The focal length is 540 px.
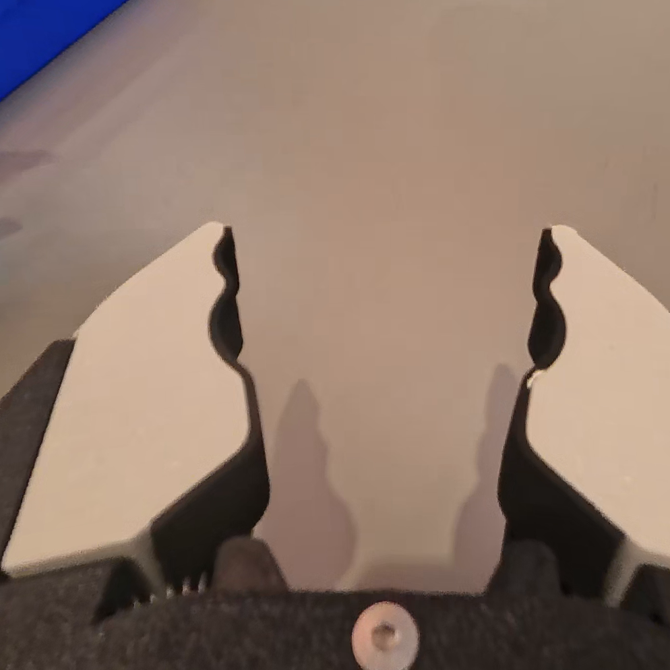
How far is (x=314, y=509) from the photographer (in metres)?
0.231

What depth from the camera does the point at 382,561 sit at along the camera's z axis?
8.40 inches

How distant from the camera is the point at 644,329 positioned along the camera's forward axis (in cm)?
8.8

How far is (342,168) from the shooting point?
309mm

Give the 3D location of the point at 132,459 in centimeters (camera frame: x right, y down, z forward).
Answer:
(-2.5, 1.5, 7.5)

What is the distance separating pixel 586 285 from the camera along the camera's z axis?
0.098 metres

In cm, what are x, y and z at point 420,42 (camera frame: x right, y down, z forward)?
(6.0, -19.8, 33.7)

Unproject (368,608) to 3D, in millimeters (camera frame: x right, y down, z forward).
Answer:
(4, 25, 55)

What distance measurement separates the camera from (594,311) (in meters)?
0.092

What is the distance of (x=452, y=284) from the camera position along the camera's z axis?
25.1 cm

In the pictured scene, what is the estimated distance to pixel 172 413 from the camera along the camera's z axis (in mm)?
80

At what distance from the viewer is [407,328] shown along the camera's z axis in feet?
0.821
